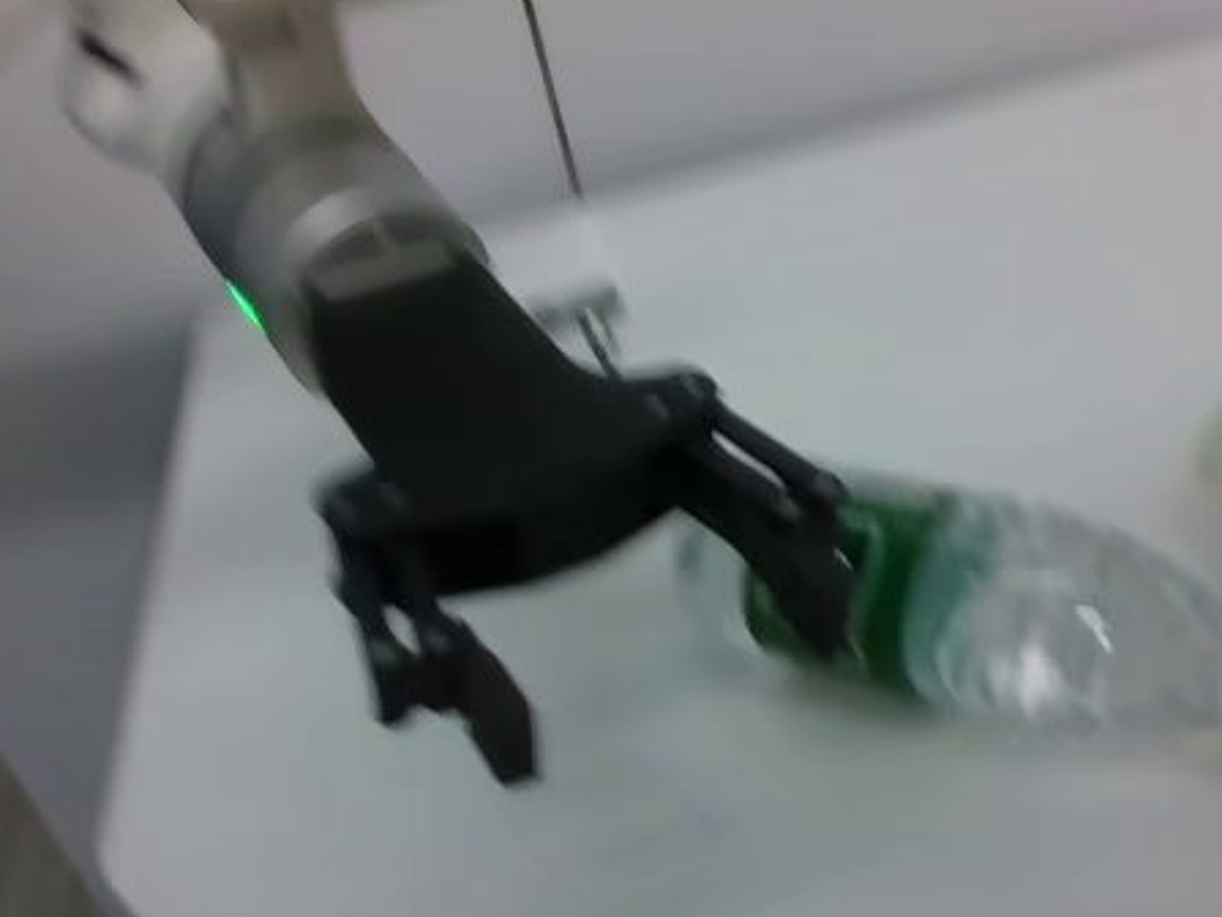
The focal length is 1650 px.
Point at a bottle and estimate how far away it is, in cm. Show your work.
Location: (1002, 612)
Opposite edges: (973, 717), (1027, 502)
Size in the image = √((1027 − 973)² + (717 − 502)²) = 222 px
Physical size ≈ 6.0 cm
Distance from the camera = focal length × physical size ÷ size in the image = 1650 × 6.0 ÷ 222 = 44.6 cm
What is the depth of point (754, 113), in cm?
82.0
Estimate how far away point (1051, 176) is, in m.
0.729
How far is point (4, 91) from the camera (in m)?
0.759
